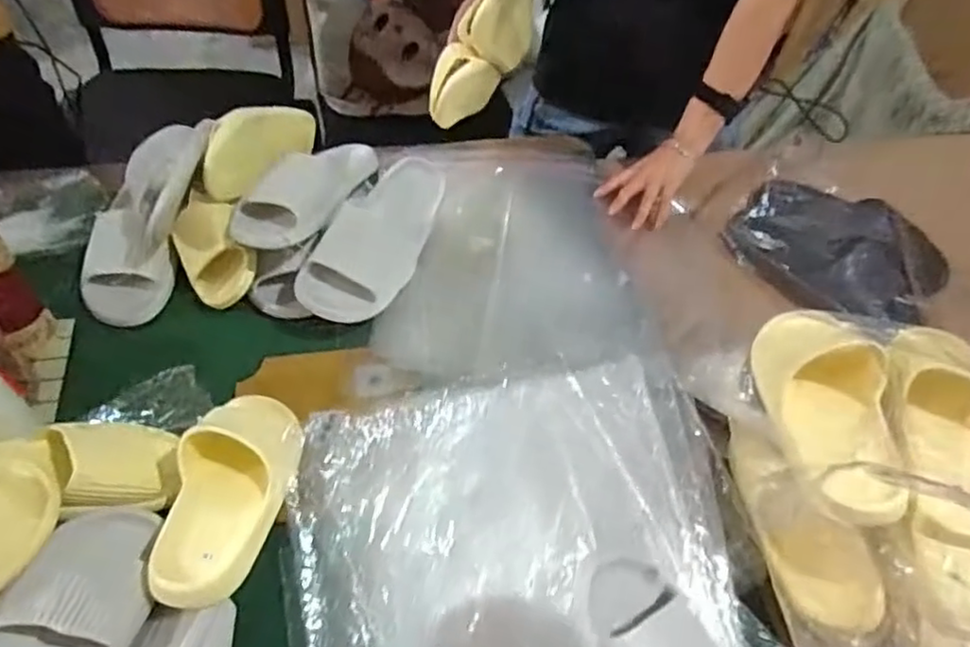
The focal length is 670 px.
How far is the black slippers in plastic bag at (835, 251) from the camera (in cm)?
89.4
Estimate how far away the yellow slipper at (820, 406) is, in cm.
61.4
